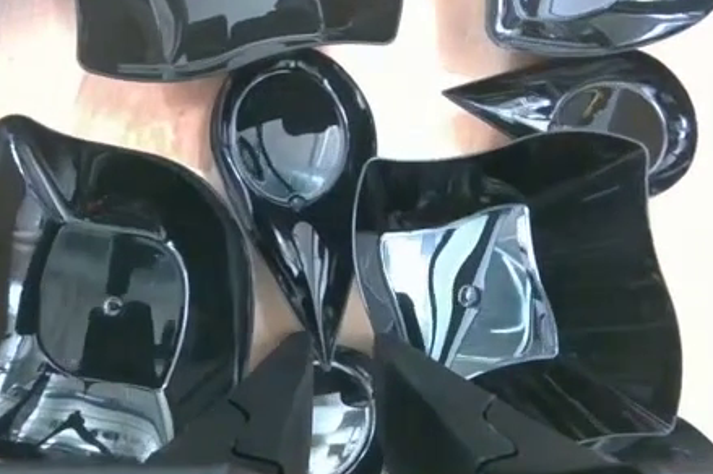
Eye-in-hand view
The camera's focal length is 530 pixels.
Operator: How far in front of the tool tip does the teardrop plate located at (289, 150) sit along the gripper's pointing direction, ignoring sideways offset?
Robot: 70mm
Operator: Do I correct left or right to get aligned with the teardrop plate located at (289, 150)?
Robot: Left
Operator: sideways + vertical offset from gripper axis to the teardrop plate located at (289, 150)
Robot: 12mm to the left; 31mm up
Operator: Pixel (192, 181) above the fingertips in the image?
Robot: Yes
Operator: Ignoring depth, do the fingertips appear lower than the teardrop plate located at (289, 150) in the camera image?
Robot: Yes
